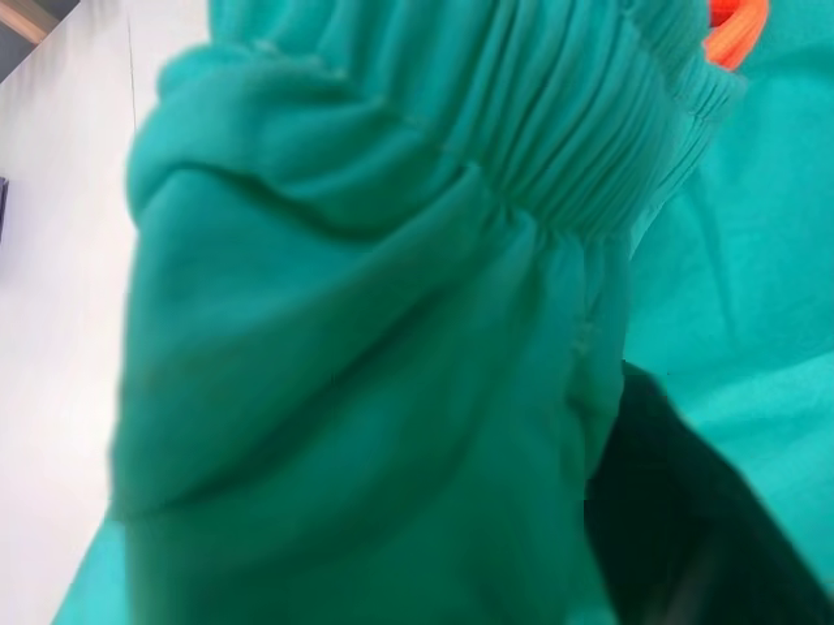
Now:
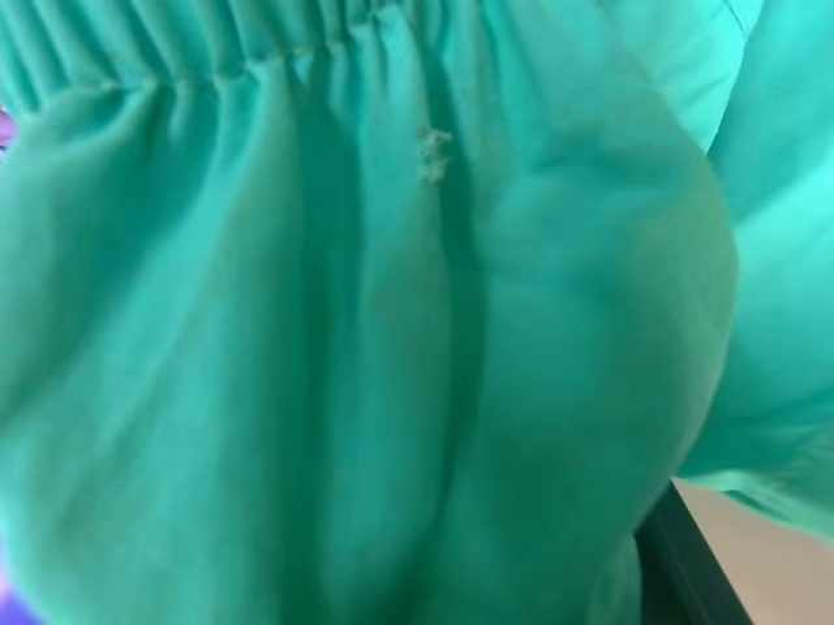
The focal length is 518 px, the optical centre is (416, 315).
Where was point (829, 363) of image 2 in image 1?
out of view
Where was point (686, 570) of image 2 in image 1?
out of view
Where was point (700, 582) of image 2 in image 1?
out of view
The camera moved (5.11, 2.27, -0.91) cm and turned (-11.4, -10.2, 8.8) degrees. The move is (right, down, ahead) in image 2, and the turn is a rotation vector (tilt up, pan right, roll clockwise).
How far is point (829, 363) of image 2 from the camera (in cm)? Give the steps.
In image 1: out of view, so can't triangulate
Depth ≈ 9.0 cm
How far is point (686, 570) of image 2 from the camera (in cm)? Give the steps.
In image 1: out of view, so can't triangulate
Depth ≈ 5.9 cm
